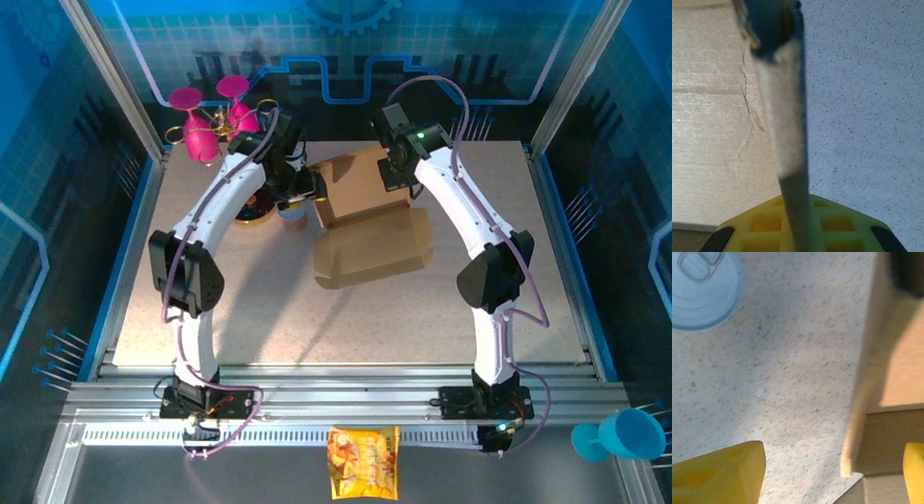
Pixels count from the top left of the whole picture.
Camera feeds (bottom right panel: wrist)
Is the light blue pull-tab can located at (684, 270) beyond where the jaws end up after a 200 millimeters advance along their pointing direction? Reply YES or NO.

NO

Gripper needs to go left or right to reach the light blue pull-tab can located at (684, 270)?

Left

